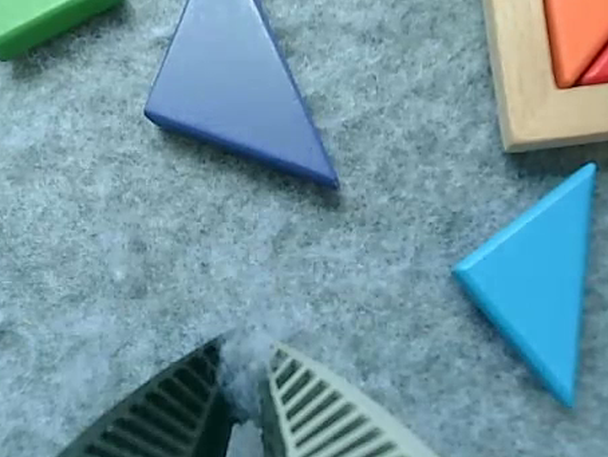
estimated depth of the light blue triangle at [537, 275]	4.7 inches.
depth at the dark blue triangle at [231, 74]	5.2 inches.
the grey carpeted bench at [3, 241] depth	5.6 inches.
